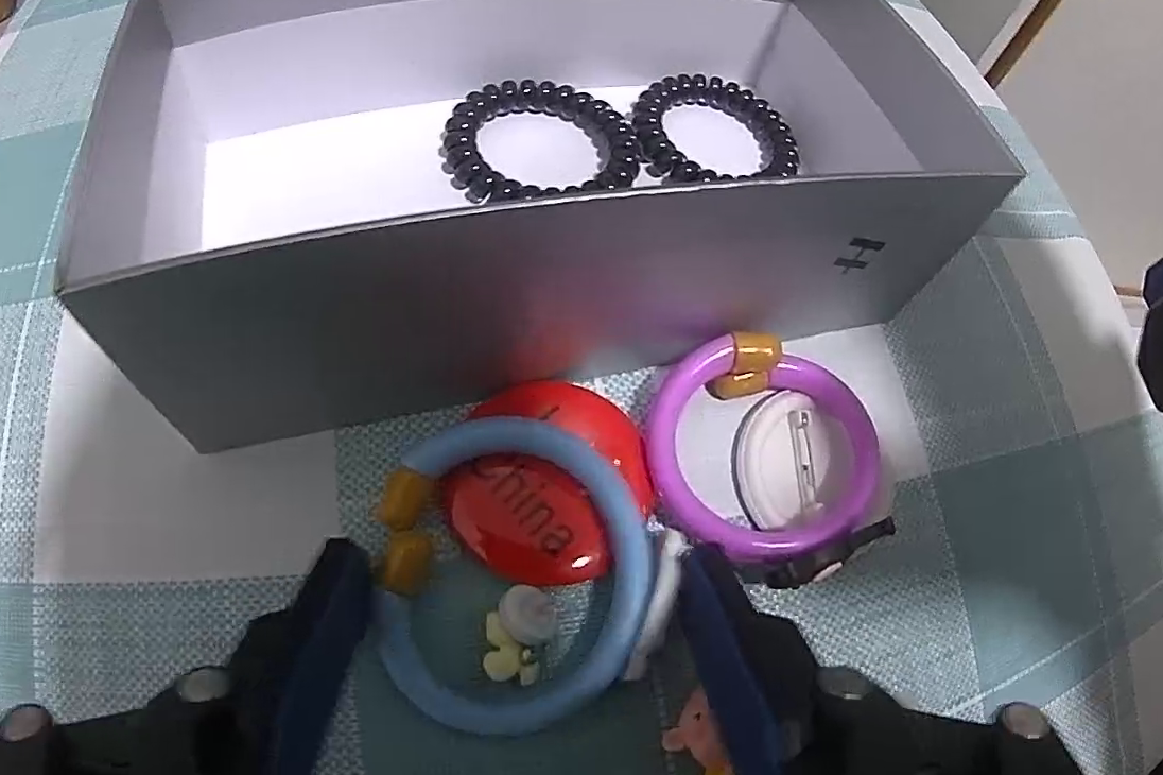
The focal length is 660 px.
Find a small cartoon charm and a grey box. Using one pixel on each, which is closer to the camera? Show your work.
Small cartoon charm: at (523, 619), depth ~ 11.4 cm
Grey box: at (276, 255), depth ~ 7.9 cm
Compare the depths: 7.9 < 11.4
Answer: grey box
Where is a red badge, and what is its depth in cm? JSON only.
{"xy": [530, 523], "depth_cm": 12.4}
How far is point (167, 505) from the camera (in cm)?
12.3
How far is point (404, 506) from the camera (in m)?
0.120
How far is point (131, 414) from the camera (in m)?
0.130
